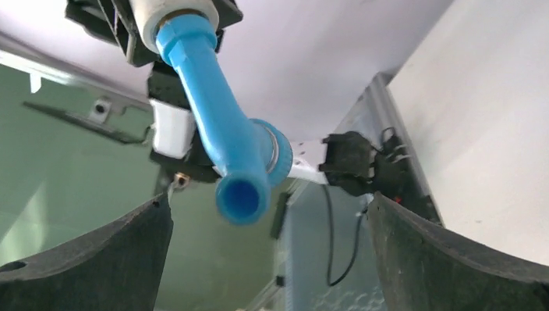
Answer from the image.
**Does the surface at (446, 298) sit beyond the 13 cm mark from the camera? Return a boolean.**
false

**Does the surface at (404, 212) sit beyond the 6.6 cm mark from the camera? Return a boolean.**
true

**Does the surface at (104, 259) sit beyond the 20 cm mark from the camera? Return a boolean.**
false

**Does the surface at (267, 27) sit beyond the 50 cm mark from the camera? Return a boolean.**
true

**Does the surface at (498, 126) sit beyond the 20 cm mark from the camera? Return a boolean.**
true

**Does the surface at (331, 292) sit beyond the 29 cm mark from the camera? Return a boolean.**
true

